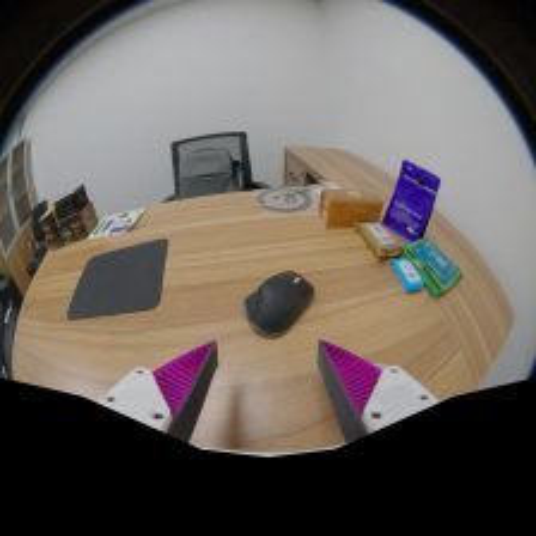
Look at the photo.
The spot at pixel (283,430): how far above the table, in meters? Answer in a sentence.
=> The spot at pixel (283,430) is 0.000 m above the table.
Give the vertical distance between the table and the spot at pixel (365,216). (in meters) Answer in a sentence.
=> Measured up from the table, the spot at pixel (365,216) is at 0.032 m.
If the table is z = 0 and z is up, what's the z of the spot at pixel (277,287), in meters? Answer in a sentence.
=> Measured up from the table, the spot at pixel (277,287) is at 0.045 m.
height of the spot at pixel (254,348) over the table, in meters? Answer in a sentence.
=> Relative to the table, the height of the spot at pixel (254,348) is 0.000 m.
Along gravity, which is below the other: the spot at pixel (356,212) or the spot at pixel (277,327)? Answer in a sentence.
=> Of the spot at pixel (356,212) and the spot at pixel (277,327), the spot at pixel (277,327) is lower.
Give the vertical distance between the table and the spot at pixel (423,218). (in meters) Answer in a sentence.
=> Measured up from the table, the spot at pixel (423,218) is at 0.079 m.
